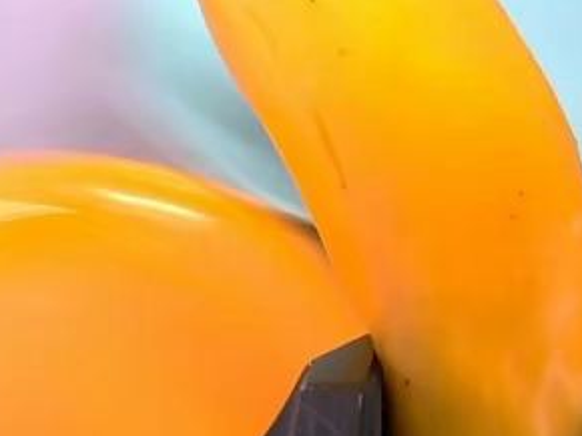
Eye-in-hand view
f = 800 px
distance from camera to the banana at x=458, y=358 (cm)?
around 7.5 centimetres
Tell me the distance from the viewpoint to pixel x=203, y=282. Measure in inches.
around 8.2 inches
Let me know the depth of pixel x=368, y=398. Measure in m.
around 0.073 metres
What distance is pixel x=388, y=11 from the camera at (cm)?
around 8.9 centimetres
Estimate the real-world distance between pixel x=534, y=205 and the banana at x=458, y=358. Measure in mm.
around 18 millimetres
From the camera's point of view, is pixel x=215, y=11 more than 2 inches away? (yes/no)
yes
